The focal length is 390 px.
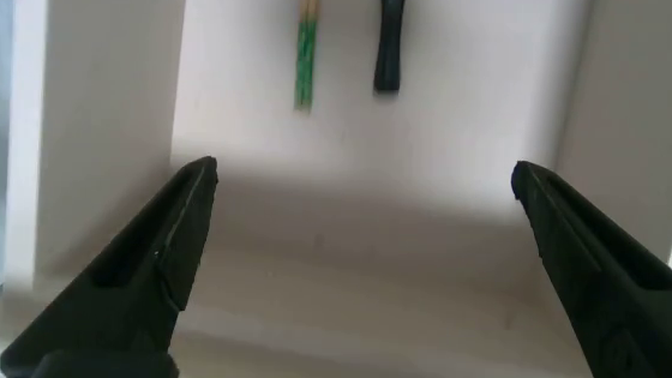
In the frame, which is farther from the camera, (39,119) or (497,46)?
(497,46)

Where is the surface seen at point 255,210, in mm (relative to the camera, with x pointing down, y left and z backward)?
(19, 72, -348)

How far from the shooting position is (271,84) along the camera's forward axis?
33.5 cm

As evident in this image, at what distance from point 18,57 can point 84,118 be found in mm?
45

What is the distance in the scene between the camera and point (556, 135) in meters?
0.322

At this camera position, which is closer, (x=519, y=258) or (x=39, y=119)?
(x=39, y=119)

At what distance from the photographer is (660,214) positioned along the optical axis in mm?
213

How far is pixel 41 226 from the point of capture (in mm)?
216

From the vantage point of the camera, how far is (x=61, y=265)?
0.235m

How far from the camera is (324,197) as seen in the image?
0.342 m

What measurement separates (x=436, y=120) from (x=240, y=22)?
0.187 metres

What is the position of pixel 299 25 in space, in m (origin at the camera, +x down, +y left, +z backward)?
(-0.138, 0.031, -0.327)

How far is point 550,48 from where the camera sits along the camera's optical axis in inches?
12.39

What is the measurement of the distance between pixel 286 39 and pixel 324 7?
0.136 feet

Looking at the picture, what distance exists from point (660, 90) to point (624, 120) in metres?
0.030

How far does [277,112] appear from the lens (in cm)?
33.7

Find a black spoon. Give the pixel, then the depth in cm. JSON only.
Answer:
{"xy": [389, 25], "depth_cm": 31.2}
